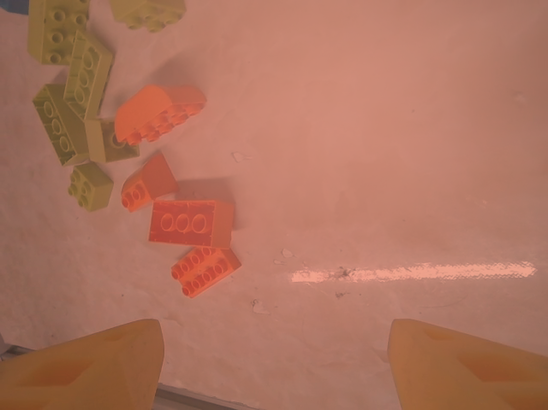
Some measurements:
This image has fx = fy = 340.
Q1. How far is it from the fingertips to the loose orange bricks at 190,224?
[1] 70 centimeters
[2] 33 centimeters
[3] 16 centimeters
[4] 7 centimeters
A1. [3]

